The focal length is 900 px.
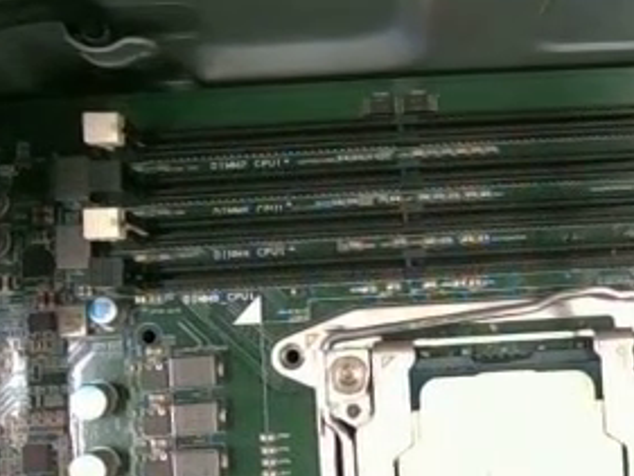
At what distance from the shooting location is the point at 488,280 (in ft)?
0.66

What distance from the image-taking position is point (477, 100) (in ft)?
0.68

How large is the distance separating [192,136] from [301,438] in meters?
0.07

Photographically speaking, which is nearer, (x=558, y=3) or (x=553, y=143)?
(x=558, y=3)

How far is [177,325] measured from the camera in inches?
8.04

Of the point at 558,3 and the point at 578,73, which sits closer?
the point at 558,3

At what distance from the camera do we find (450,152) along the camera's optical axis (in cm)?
20.5

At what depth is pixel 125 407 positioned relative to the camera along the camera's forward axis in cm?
20.2

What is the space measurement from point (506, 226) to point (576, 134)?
27 millimetres

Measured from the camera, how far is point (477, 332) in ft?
0.65

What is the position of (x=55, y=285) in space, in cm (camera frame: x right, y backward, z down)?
(-5.9, -20.7, 1.1)

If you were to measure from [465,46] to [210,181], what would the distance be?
6.4cm

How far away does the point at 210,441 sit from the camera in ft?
0.65

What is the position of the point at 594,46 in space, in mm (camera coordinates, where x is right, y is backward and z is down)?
(62, -200, -43)

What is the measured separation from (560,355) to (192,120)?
99 millimetres

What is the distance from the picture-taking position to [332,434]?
194 millimetres

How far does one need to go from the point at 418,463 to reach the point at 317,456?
0.92 inches

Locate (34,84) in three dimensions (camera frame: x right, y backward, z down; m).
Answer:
(-0.063, -0.211, -0.034)

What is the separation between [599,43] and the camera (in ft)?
0.66
